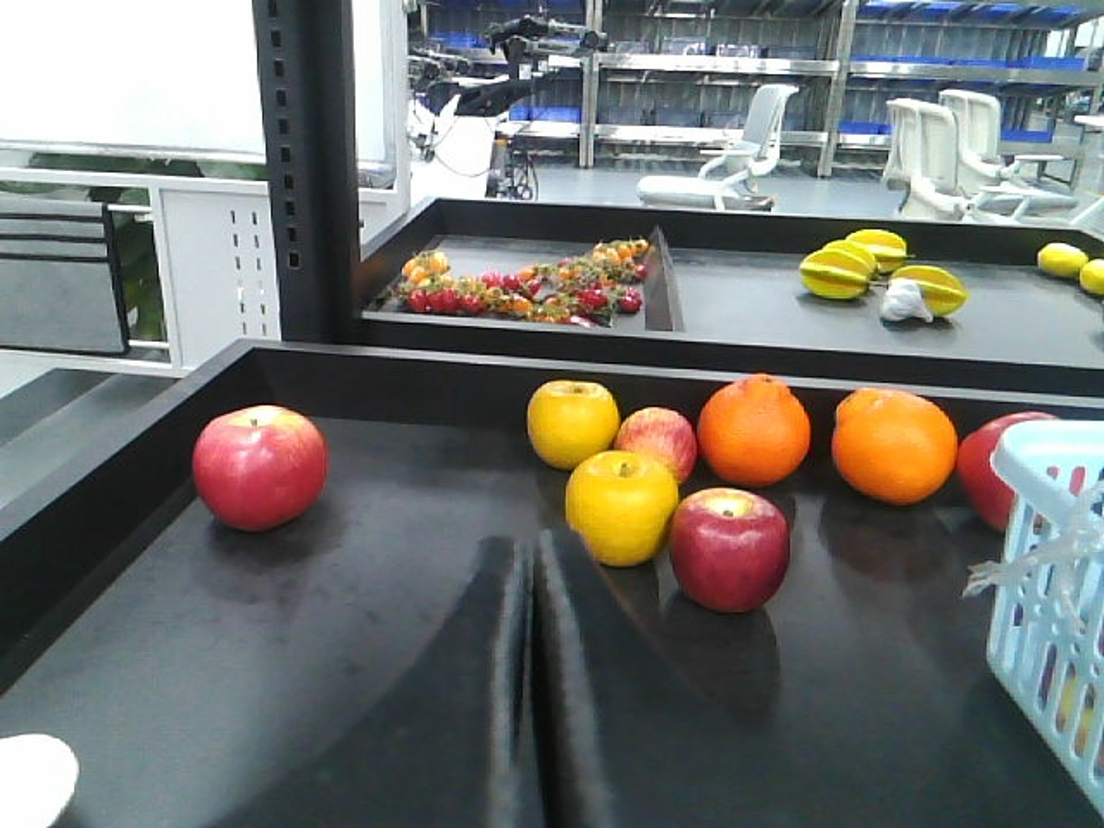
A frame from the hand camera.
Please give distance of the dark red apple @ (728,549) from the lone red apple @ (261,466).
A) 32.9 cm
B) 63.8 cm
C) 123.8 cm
A
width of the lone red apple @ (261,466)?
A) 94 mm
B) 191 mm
A
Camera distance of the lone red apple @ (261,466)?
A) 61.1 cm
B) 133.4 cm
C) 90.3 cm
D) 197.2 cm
A
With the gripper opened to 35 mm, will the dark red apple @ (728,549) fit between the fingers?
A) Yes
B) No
B
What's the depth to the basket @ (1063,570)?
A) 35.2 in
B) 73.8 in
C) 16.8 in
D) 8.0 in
C
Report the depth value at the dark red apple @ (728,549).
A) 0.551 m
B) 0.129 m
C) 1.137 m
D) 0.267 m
A
